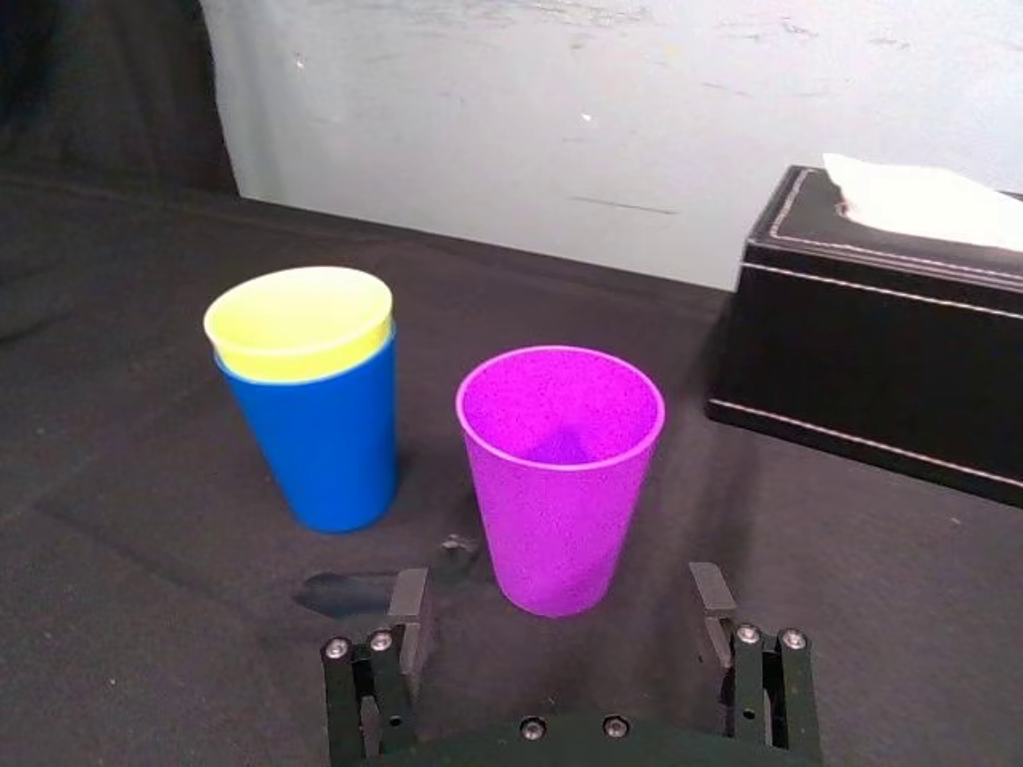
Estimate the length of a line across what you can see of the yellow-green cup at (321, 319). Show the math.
True span ≈ 5.9 cm
Edges: (212, 344), (392, 304)
Span in pixels = sqrt((392 - 212)^2 + (344 - 304)^2) = 184 px
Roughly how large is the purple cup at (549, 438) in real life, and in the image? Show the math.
True span ≈ 9.0 cm
Edges: (500, 587), (580, 349)
Span in pixels = sqrt((580 - 500)^2 + (587 - 349)^2) = 251 px
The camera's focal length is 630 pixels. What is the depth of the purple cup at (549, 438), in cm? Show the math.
Depth = focal length * true span / span in pixels = 630 * 9.0 / 251 = 22.6 cm
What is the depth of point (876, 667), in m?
0.21
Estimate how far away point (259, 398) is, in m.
0.21
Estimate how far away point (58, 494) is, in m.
0.28
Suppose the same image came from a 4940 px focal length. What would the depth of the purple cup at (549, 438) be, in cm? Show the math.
Depth = focal length * true span / span in pixels = 4940 * 9.0 / 251 = 177.1 cm
